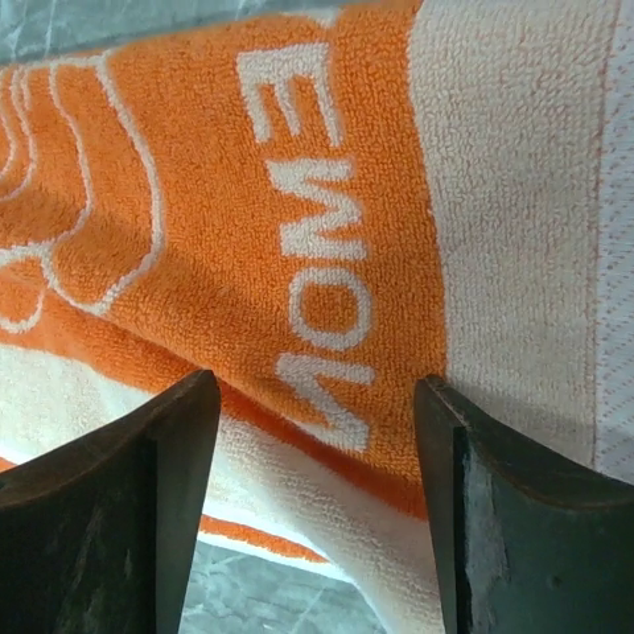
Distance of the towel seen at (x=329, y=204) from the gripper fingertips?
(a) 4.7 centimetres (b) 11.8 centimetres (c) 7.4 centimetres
(a)

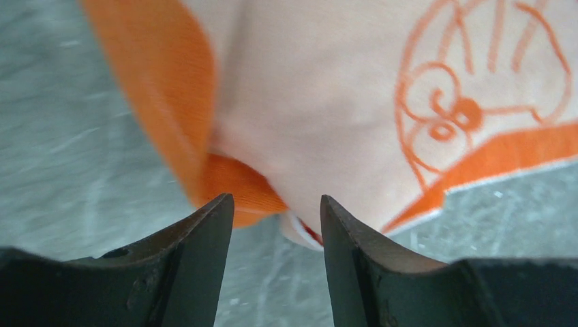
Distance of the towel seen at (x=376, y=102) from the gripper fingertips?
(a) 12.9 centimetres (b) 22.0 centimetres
(a)

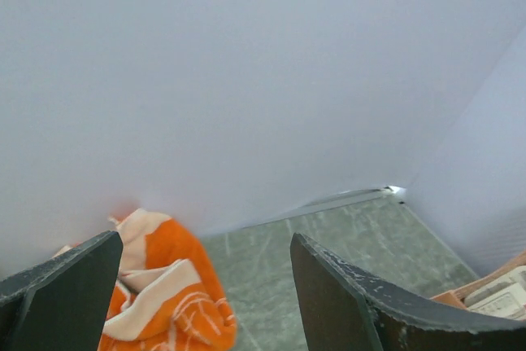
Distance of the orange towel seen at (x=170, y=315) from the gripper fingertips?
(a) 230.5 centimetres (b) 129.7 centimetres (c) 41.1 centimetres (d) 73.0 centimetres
(c)

